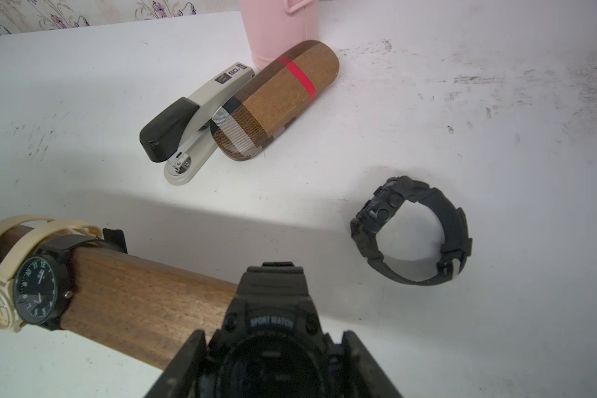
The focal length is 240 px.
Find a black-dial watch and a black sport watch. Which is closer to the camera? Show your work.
Black-dial watch: pixel (401, 189), depth ~ 17.1 cm
Black sport watch: pixel (273, 370), depth ~ 7.8 cm
Depths: 7.8 < 17.1
Closer to the camera: black sport watch
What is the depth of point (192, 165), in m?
0.265
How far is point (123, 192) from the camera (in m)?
0.281
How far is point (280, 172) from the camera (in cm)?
25.1
